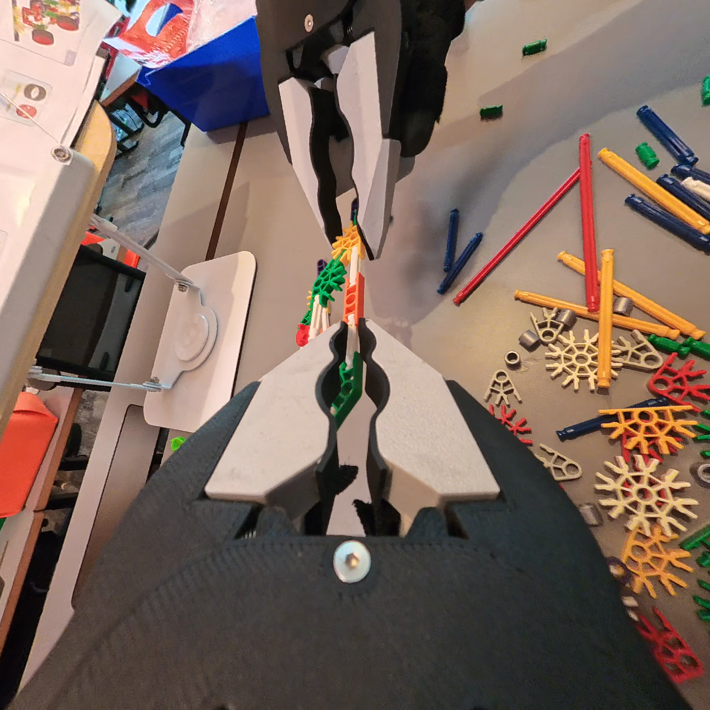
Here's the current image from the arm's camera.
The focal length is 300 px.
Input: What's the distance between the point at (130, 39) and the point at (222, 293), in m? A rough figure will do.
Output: 0.40 metres
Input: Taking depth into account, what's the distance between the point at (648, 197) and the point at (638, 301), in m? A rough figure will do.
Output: 0.07 metres
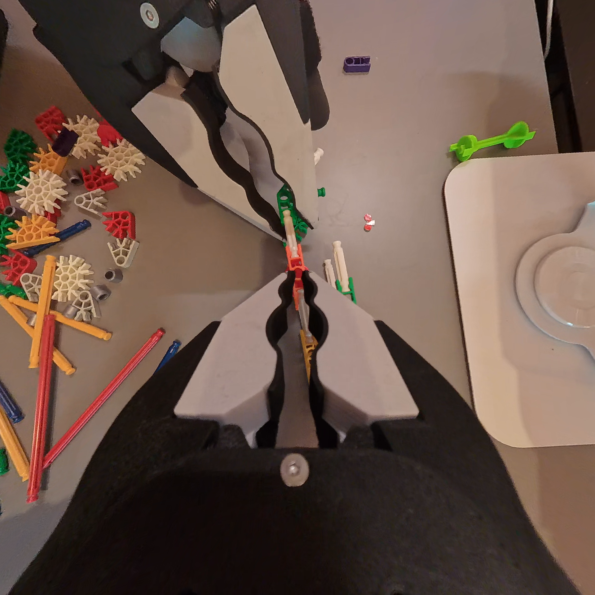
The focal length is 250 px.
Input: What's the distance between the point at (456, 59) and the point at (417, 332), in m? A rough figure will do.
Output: 0.25 metres
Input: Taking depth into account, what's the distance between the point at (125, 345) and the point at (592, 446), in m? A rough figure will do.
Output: 0.36 metres
